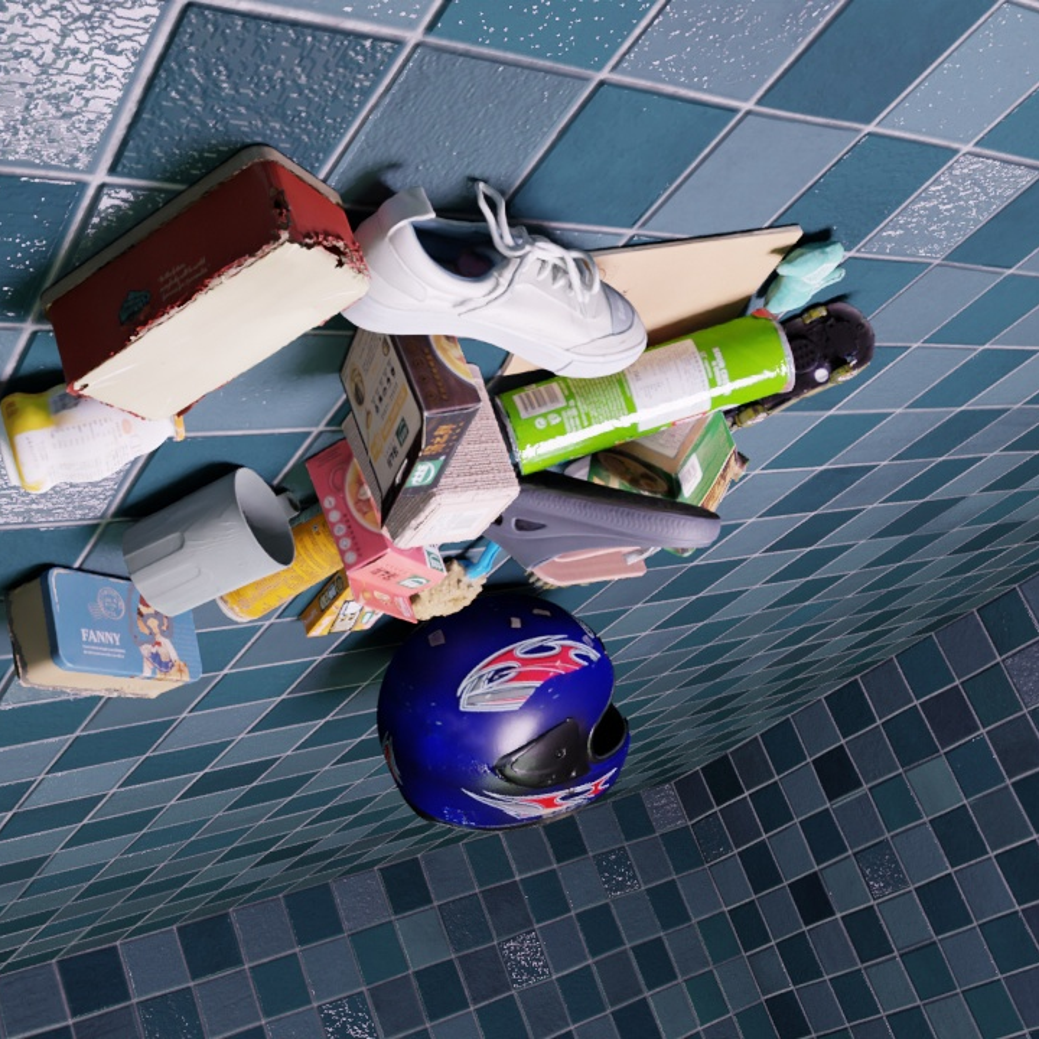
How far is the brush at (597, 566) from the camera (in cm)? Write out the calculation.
Edges: (529, 570), (652, 553)
Actual size across the line of sight ~ 13.4 cm
Size in pixels = sqrt((652 - 529)**2 + (570 - 553)**2) = 124 px
Focal length ~ 1320 px
Distance from the camera = focal length * actual size / size in pixels = 1320 * 13.4 / 124 = 142.6 cm
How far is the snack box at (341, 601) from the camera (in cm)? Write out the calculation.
Edges: (307, 636), (353, 593)
Actual size across the line of sight ~ 6.2 cm
Size in pixels = sqrt((353 - 307)**2 + (636 - 593)**2) = 63 px
Distance from the camera = focal length * actual size / size in pixels = 1320 * 6.2 / 63 = 129.9 cm
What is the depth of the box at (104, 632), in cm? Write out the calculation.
Edges: (8, 624), (197, 644)
Actual size across the line of sight ~ 15.7 cm
Size in pixels = sqrt((197 - 8)**2 + (644 - 624)**2) = 190 px
Distance from the camera = focal length * actual size / size in pixels = 1320 * 15.7 / 190 = 109.1 cm
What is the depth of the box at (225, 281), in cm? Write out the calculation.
Edges: (65, 381), (340, 198)
Actual size across the line of sight ~ 18.4 cm
Size in pixels = sqrt((340 - 65)**2 + (381 - 198)**2) = 330 px
Distance from the camera = focal length * actual size / size in pixels = 1320 * 18.4 / 330 = 73.6 cm
